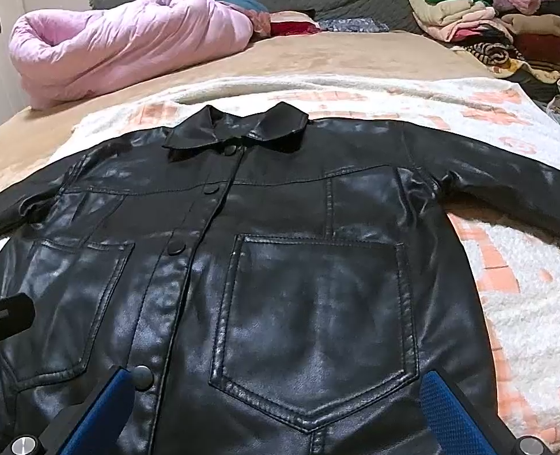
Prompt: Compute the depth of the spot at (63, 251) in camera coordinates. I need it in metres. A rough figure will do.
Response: 0.30 metres.

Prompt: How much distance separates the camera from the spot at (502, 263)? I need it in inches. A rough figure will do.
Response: 10 inches.

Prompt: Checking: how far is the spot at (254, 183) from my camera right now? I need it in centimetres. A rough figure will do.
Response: 38 centimetres.

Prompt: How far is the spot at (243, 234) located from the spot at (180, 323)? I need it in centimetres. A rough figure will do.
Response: 10 centimetres.

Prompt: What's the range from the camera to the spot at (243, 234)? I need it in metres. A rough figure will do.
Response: 0.30 metres.

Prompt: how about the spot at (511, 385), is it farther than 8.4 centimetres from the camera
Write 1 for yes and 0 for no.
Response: 1

